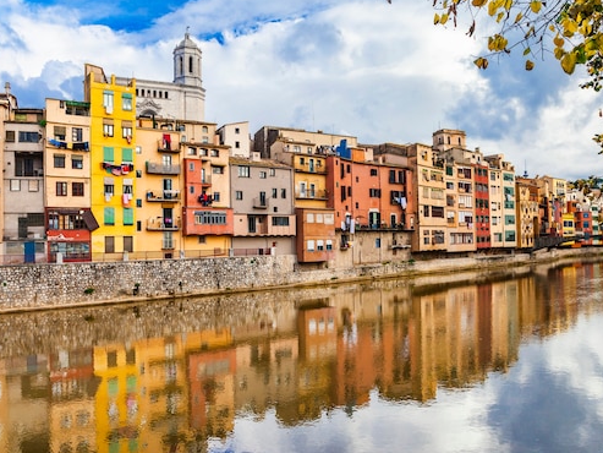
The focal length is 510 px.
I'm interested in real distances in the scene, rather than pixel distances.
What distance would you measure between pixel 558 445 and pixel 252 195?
4159 cm

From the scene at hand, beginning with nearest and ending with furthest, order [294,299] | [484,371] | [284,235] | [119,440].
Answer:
[119,440] < [484,371] < [294,299] < [284,235]

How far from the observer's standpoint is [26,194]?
4079 cm

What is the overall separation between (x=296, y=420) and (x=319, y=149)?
51193 mm

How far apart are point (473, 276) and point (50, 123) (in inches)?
1956

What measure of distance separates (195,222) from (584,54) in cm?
4471

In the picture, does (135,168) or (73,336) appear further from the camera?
(135,168)

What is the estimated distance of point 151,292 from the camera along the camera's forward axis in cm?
4105

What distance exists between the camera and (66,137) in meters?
42.3

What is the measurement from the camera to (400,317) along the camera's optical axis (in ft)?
109

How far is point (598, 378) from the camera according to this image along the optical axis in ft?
60.3

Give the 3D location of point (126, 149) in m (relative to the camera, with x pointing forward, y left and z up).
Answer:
(44.84, 15.20, 6.65)

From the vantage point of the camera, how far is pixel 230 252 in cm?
4817

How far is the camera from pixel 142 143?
46.4m

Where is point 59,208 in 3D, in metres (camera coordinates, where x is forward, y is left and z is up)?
(41.36, 19.40, 1.42)

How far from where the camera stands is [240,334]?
28289 millimetres

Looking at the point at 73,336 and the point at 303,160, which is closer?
the point at 73,336

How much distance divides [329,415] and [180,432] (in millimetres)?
4287

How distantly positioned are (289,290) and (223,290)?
674 centimetres

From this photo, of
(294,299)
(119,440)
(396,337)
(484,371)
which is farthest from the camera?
(294,299)

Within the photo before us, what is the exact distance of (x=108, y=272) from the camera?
39.4m

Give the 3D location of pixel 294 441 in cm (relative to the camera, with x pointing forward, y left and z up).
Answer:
(1333, 19, -558)

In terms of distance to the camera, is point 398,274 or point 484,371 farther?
point 398,274
